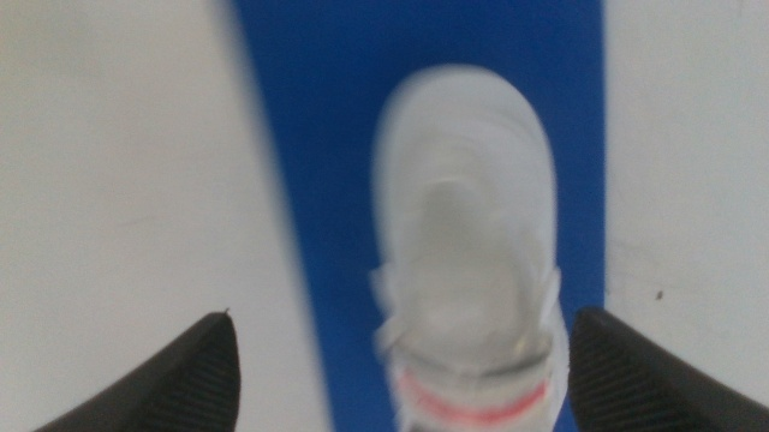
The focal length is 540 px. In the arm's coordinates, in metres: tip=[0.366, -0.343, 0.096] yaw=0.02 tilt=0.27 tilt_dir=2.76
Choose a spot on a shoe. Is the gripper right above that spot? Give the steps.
Shoe: pixel (466, 299)
Where the gripper would land: (451, 239)
Offset right in the image ≈ 0.005 m
Offset up in the image ≈ -0.024 m
Image right, in the arm's axes = (cos(yaw), sin(yaw)) = (cos(0.02), sin(0.02)) = (1.000, 0.020)
Image up, in the arm's axes = (-sin(yaw), cos(yaw)) = (-0.020, 1.000)
Move = offset right · image right + offset up · image up = 0.005 · (1.000, 0.020) + (-0.024) · (-0.020, 1.000) = (0.005, -0.024) m
Target = tip + move = (0.366, -0.343) + (0.005, -0.024) = (0.371, -0.367) m
Distance to move = √(0.005² + (-0.024)²) = 0.025 m
Lined up (within 0.02 m)? 0.025 ≥ 0.02, so no
